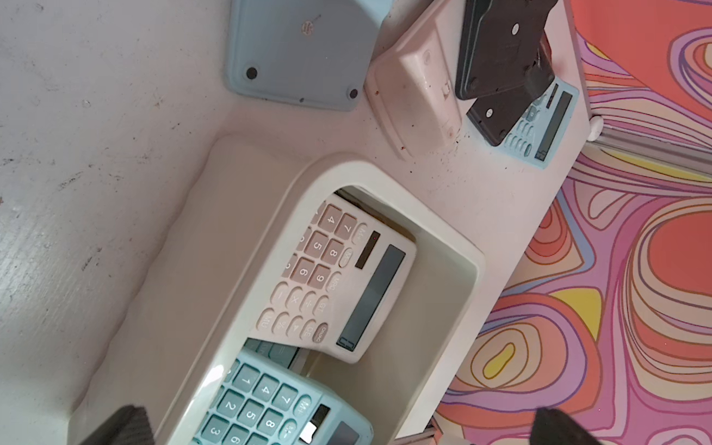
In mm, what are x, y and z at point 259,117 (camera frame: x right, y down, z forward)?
(-73, -75, 280)

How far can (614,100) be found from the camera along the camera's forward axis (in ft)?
2.292

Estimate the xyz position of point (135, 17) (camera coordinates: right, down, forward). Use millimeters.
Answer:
(-125, -109, 210)

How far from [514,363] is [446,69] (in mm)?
665

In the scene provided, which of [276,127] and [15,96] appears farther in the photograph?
[276,127]

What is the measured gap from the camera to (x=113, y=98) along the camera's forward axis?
0.218 metres

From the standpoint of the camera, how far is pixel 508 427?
2.489ft

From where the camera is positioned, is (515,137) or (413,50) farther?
(515,137)

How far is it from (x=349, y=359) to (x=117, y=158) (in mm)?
232

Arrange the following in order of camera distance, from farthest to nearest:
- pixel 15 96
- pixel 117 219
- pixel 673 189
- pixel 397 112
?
1. pixel 673 189
2. pixel 397 112
3. pixel 117 219
4. pixel 15 96

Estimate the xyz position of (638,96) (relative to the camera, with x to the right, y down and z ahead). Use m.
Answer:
(0.510, -0.214, 0.652)

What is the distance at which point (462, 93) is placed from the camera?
0.364 meters

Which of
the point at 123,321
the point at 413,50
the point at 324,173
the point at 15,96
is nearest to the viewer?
the point at 324,173

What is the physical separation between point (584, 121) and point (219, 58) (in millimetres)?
721

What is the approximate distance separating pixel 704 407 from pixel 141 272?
0.847 m

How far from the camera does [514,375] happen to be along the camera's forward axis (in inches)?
30.64

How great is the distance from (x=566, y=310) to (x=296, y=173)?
30.87 inches

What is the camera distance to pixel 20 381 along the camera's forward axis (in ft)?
0.799

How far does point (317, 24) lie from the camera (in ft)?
0.853

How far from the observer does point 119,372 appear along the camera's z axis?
0.770 feet

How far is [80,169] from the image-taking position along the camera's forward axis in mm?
221

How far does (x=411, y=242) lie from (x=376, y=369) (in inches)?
4.47

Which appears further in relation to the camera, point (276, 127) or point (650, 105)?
point (650, 105)
